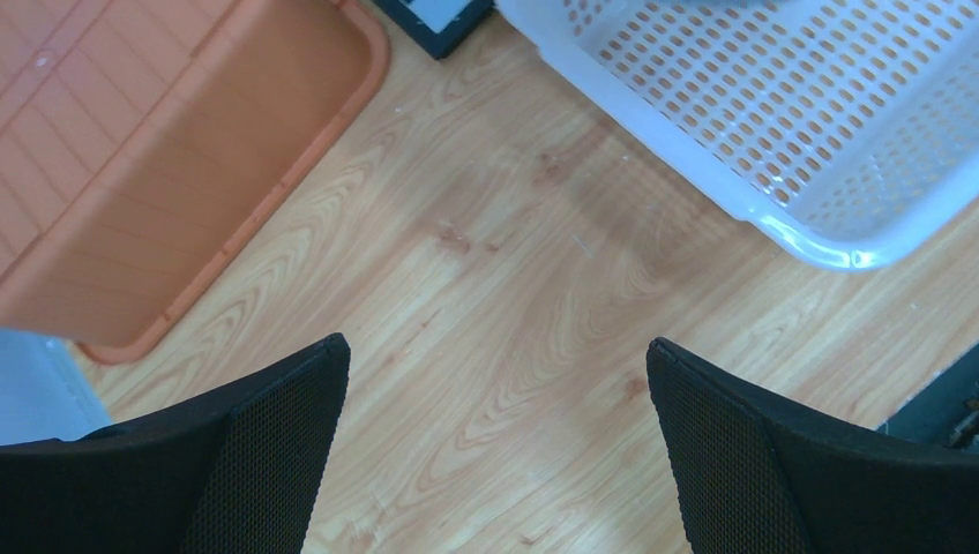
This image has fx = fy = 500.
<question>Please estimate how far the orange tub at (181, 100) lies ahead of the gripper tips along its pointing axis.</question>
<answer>21.2 centimeters</answer>
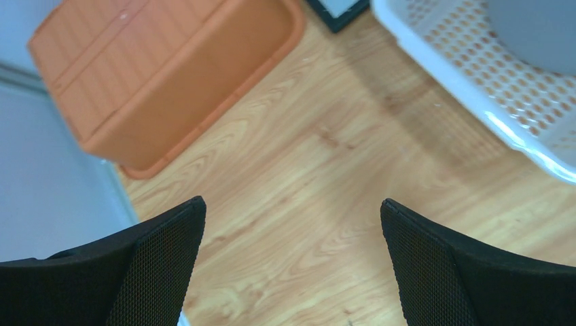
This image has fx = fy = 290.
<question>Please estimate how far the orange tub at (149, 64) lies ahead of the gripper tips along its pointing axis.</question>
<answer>24.2 centimeters</answer>
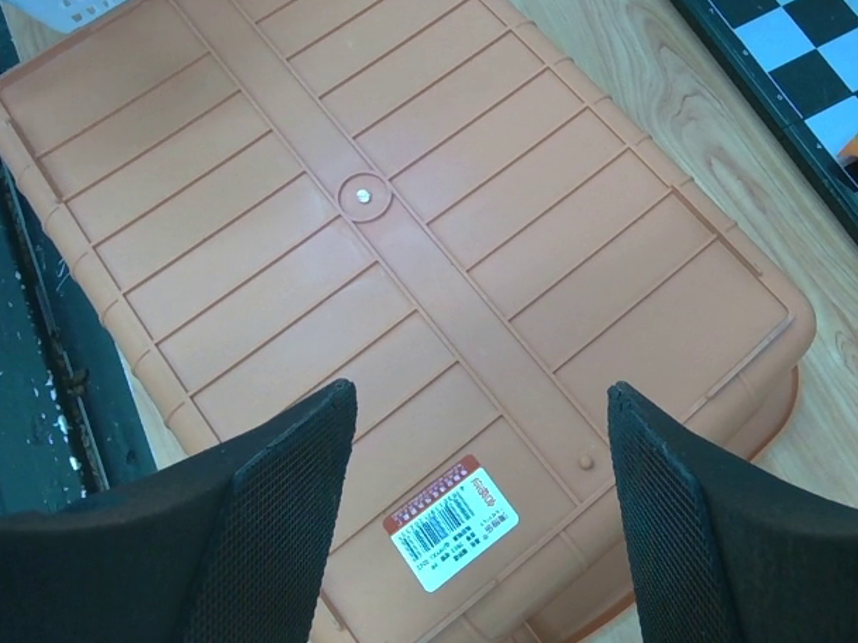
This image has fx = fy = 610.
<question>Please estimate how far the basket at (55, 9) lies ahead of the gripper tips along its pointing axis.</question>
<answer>28.0 centimeters</answer>
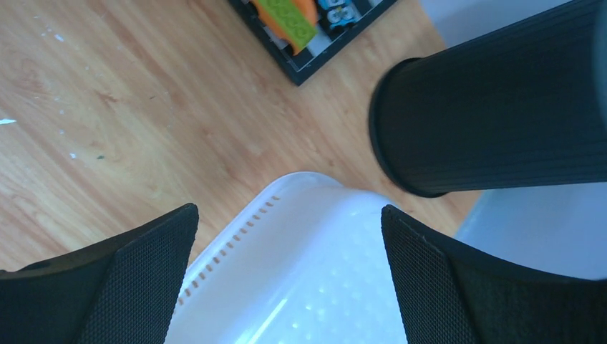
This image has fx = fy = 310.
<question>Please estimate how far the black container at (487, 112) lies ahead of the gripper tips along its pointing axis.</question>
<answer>17.7 centimeters</answer>
